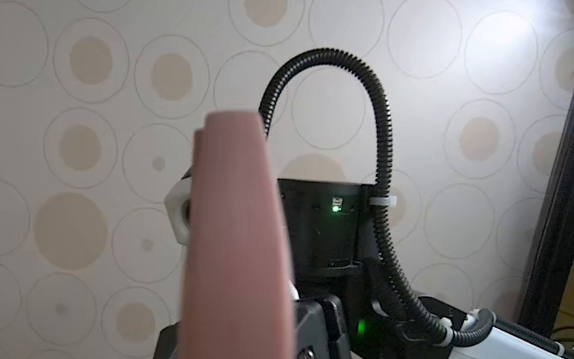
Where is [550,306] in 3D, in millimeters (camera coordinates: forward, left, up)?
(752, -375, -179)

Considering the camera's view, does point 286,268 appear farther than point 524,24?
No

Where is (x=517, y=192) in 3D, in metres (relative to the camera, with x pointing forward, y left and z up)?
(0.777, -0.328, -0.027)

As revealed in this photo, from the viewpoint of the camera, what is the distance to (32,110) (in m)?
0.67

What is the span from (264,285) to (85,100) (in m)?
0.69

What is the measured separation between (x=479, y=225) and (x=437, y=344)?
0.45 metres

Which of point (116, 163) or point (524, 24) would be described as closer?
point (116, 163)

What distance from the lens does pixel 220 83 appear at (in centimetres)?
70.8

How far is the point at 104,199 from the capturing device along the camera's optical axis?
2.232 feet

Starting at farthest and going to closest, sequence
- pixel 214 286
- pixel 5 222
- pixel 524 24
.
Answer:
pixel 524 24 → pixel 5 222 → pixel 214 286

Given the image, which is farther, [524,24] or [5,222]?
[524,24]

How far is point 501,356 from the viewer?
40.3 centimetres

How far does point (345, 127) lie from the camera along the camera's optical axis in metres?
0.74

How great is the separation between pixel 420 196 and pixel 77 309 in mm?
528

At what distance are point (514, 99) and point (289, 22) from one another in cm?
33.5

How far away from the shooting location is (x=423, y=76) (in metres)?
0.75

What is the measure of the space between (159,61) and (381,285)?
1.580ft

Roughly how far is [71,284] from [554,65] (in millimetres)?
748

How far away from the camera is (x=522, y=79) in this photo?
0.78 meters

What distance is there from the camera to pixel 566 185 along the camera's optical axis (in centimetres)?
76.2

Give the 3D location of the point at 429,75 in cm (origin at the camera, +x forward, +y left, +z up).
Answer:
(75.4, -19.1, 12.7)

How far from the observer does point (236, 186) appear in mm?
63

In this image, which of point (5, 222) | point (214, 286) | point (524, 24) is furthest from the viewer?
point (524, 24)
